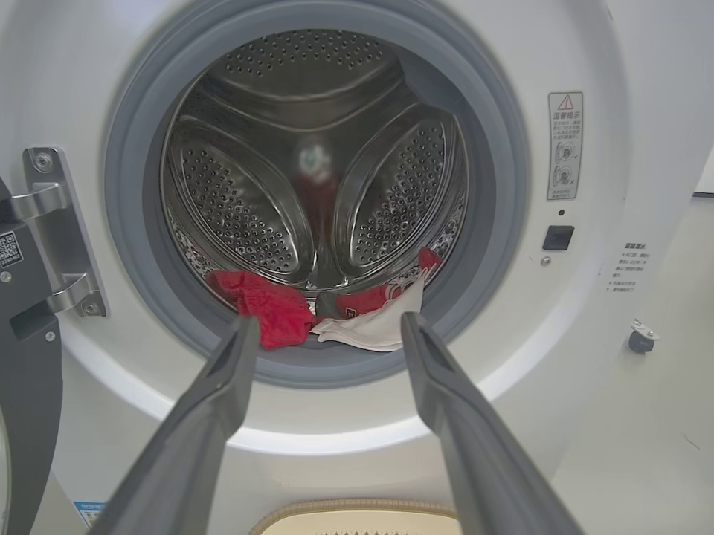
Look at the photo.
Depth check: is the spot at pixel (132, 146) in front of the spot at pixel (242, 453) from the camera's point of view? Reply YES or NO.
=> YES
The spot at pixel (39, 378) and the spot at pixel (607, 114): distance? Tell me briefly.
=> Looks like 44.4 cm.
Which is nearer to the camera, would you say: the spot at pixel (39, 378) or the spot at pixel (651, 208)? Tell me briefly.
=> I'd say the spot at pixel (39, 378).
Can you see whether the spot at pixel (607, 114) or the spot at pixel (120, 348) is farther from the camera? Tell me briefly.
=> The spot at pixel (120, 348) is further.
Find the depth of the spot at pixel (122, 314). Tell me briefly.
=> That's 29.4 cm.
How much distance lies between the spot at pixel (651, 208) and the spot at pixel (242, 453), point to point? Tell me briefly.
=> 41.6 cm or so.
